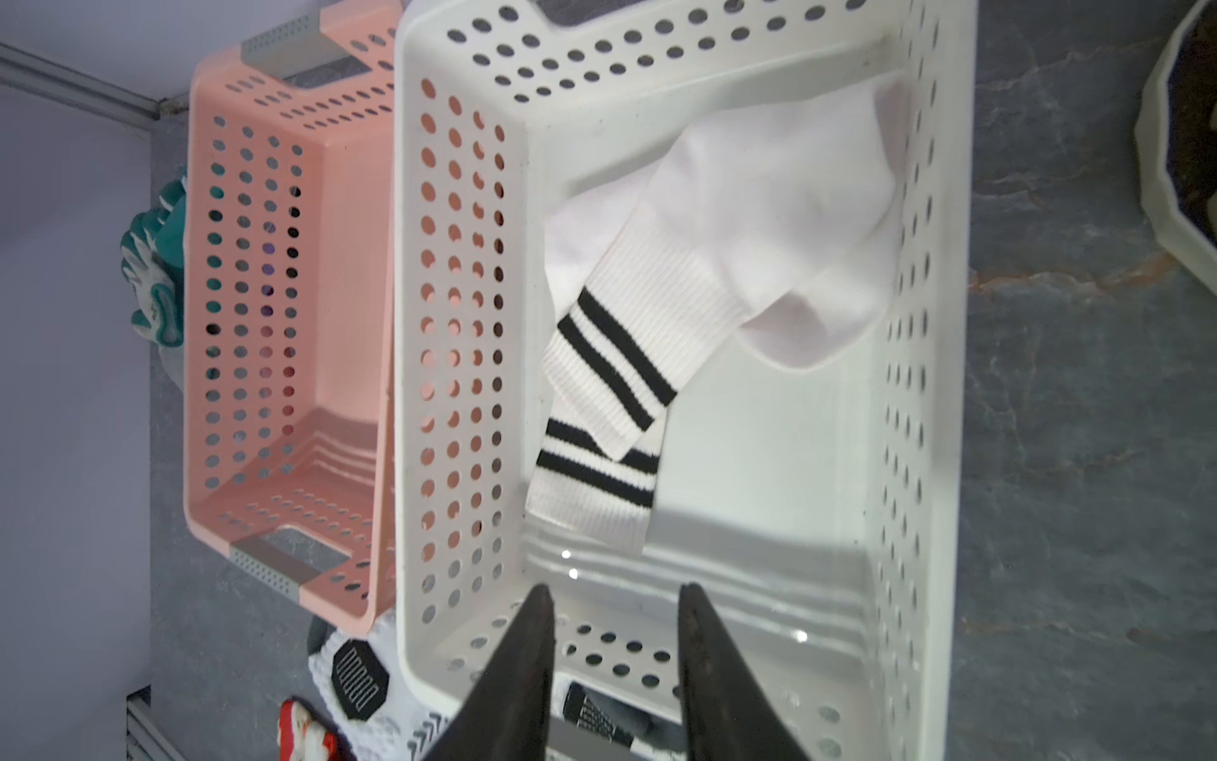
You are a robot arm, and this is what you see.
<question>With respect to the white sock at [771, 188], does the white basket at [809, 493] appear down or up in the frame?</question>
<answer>Down</answer>
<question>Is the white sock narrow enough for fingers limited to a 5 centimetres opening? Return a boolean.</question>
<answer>False</answer>
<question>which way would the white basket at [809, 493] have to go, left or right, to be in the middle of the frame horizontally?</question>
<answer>Left</answer>
